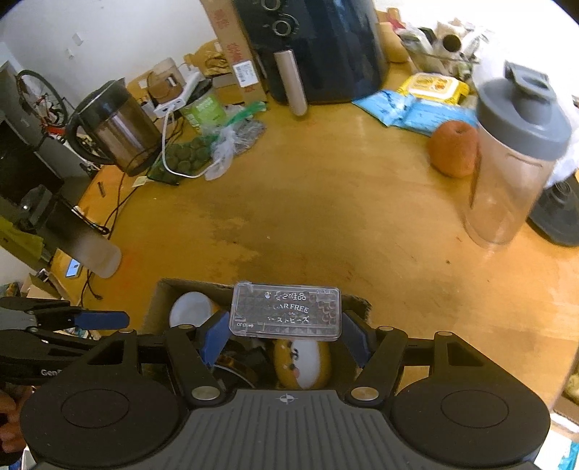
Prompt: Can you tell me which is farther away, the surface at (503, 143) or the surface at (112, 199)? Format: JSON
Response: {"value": "surface at (112, 199)"}

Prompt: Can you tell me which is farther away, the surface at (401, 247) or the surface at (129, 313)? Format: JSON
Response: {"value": "surface at (129, 313)"}

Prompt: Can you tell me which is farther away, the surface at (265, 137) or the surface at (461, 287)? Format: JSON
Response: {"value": "surface at (265, 137)"}

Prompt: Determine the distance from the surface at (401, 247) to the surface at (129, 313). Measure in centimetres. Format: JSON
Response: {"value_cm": 41.9}

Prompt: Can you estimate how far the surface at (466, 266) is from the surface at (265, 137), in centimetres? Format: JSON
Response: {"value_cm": 42.3}

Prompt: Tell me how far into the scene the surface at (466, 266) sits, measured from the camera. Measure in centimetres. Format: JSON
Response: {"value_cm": 25.3}

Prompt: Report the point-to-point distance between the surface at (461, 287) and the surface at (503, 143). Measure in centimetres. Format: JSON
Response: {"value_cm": 16.1}

